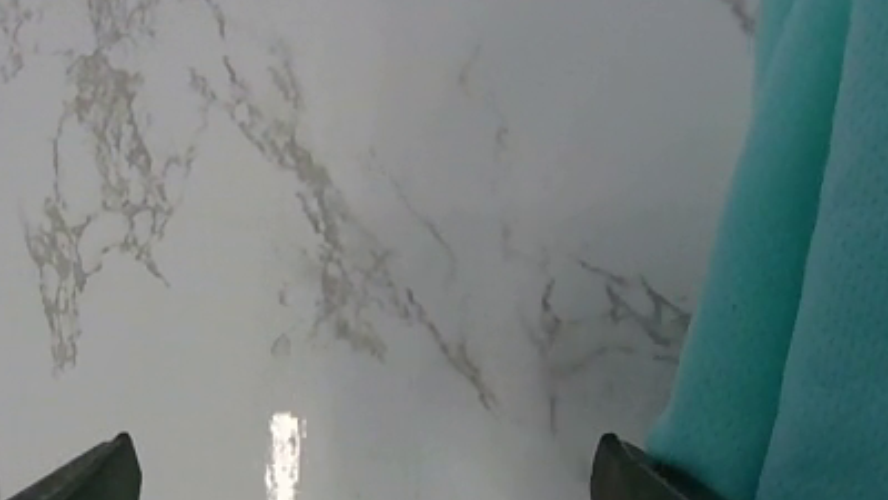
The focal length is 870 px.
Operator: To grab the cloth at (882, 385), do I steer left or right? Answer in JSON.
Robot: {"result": "right"}
